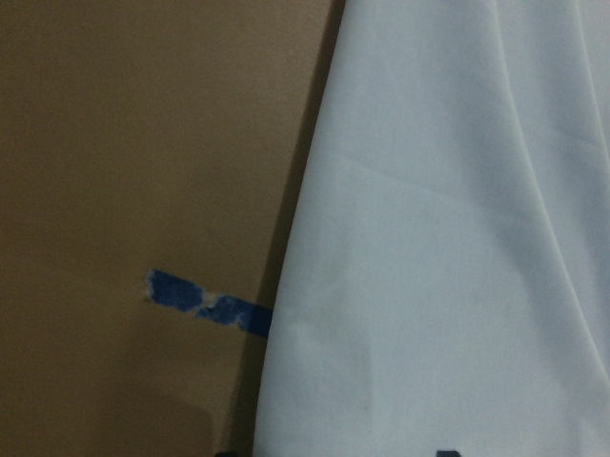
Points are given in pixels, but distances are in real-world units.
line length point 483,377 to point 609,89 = 182 millimetres
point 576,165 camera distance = 241 millimetres
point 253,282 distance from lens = 157 millimetres
